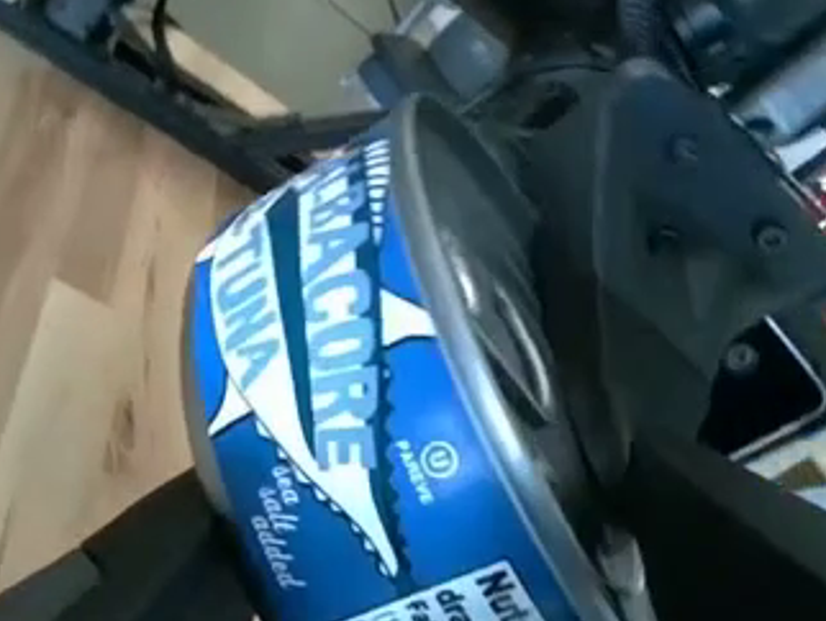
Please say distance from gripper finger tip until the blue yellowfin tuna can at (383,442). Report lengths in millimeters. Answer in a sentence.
The gap from the gripper tips to the blue yellowfin tuna can at (383,442) is around 31 mm.
